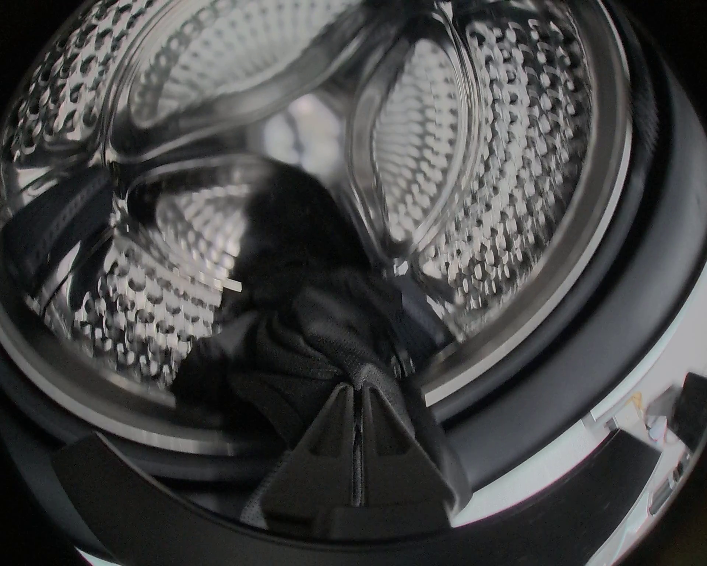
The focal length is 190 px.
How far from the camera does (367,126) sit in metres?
0.167

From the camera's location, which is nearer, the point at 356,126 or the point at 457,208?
the point at 356,126

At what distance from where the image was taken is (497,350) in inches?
4.57

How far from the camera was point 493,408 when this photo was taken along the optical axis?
99 mm

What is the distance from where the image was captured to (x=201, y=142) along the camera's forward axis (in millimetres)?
132

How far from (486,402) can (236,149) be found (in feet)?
1.011

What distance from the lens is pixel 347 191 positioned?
21.2 cm

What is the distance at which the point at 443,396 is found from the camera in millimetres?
118

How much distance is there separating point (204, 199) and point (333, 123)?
16.5 centimetres

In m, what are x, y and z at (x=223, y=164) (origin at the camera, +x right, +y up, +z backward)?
(-0.136, 0.123, -0.157)

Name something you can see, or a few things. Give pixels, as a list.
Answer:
- perforated drum [514, 185]

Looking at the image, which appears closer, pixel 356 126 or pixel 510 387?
pixel 510 387

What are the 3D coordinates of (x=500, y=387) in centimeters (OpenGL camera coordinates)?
(10.4, -7.5, -10.4)

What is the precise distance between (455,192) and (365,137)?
0.174 meters

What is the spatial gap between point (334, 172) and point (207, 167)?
140 mm

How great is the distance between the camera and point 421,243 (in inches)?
12.33

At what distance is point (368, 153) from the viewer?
0.619 ft

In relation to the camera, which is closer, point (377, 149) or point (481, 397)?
point (481, 397)
